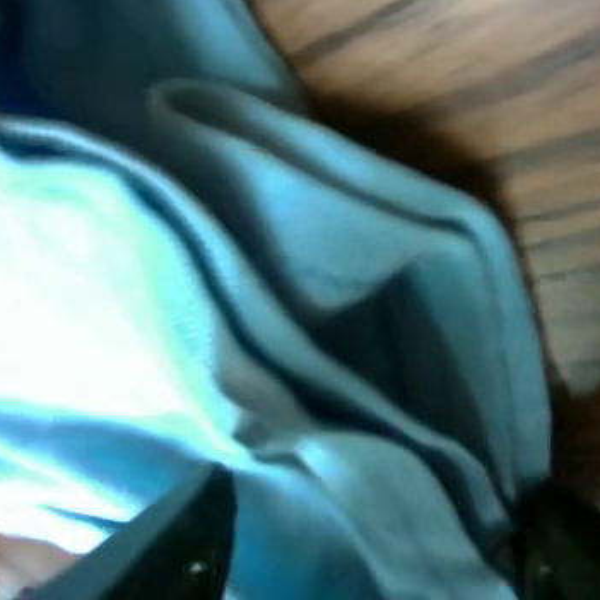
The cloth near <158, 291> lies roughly 49 millimeters from the fingertips.
